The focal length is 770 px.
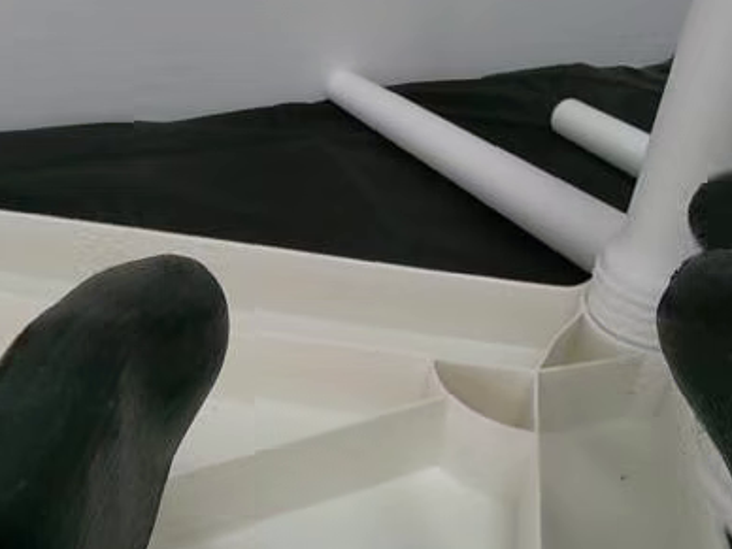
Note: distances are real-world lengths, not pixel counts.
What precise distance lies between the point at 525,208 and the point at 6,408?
35.1cm

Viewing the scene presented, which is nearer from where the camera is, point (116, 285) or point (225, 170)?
point (116, 285)

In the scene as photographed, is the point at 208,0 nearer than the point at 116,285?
No

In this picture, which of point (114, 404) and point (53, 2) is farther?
point (53, 2)

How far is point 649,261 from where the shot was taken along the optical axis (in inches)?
10.25

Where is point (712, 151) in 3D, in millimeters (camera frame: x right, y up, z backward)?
(114, 40, -248)

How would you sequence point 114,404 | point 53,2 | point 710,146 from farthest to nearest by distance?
point 53,2, point 710,146, point 114,404

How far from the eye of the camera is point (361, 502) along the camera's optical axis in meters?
0.239

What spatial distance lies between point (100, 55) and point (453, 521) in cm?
36.5

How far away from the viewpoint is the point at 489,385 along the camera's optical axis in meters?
0.271

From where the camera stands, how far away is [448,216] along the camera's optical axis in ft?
1.502

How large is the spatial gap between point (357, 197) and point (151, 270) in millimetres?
378

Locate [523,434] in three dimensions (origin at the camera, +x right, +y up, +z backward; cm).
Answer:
(5.2, -5.3, -25.3)

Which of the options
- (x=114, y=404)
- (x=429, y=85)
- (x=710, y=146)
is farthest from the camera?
(x=429, y=85)

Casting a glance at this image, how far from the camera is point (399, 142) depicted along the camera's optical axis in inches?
19.87

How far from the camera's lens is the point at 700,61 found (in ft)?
0.798

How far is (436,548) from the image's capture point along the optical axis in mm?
226

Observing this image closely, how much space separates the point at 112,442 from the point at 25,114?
45.2 centimetres

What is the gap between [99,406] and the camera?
0.068 meters

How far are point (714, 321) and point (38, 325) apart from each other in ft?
0.244

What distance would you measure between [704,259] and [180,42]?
0.440 meters

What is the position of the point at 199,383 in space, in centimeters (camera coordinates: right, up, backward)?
(-2.0, -1.3, -9.5)

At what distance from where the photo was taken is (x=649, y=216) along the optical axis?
0.850 feet
